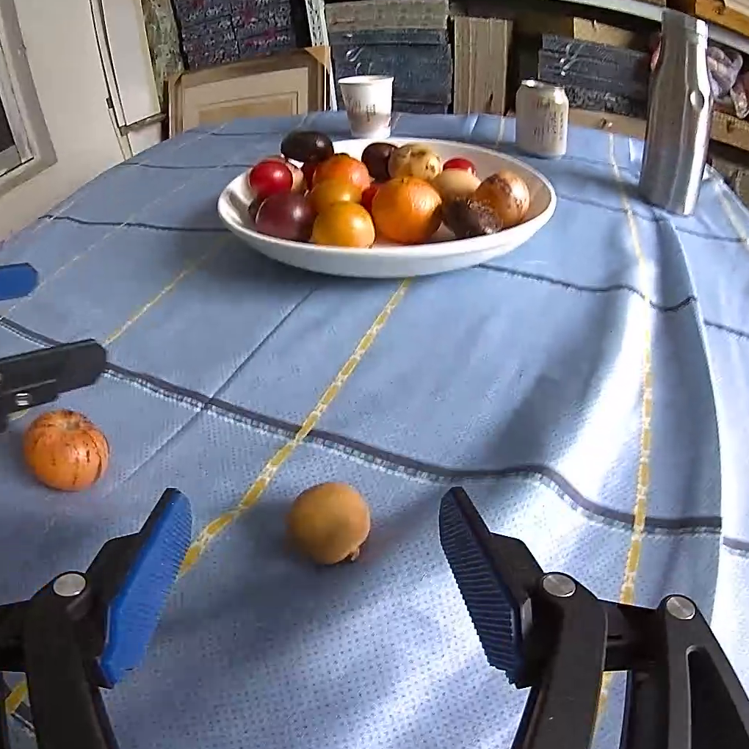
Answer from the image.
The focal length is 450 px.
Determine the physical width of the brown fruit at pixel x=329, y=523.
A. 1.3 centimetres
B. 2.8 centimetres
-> B. 2.8 centimetres
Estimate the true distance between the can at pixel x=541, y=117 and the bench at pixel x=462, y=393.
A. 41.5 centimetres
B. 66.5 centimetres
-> A. 41.5 centimetres
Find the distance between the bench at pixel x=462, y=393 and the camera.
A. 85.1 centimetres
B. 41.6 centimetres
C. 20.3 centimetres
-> C. 20.3 centimetres
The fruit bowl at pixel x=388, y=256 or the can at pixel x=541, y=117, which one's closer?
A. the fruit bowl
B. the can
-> A. the fruit bowl
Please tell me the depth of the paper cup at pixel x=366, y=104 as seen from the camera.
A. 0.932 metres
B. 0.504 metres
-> B. 0.504 metres
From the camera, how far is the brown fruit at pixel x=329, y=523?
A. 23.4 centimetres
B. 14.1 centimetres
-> B. 14.1 centimetres
